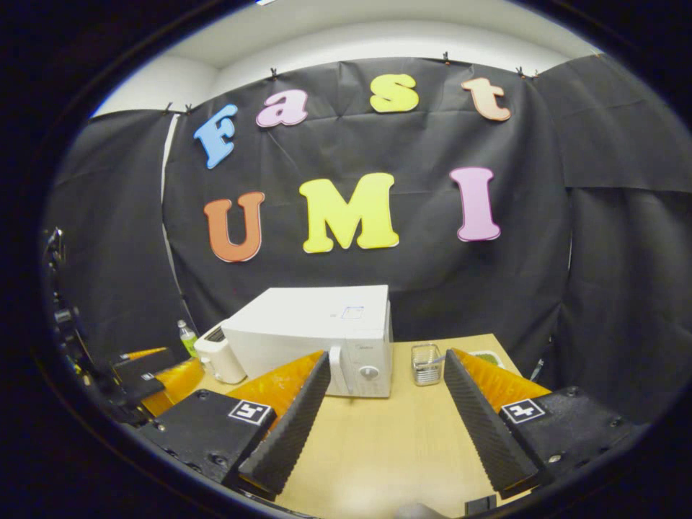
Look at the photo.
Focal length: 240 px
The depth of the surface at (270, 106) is 754 mm.
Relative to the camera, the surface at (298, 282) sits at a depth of 913 mm.
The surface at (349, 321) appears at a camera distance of 503 mm.
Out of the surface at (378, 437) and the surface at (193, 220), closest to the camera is the surface at (378, 437).
